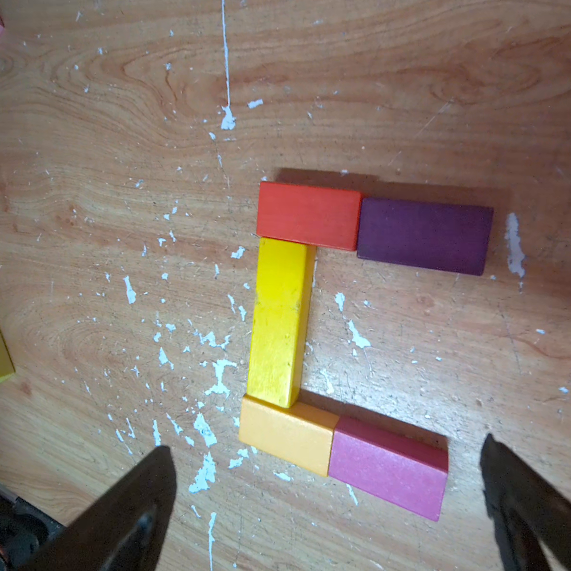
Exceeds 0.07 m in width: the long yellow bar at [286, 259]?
No.
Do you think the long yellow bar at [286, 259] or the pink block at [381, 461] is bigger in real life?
The long yellow bar.
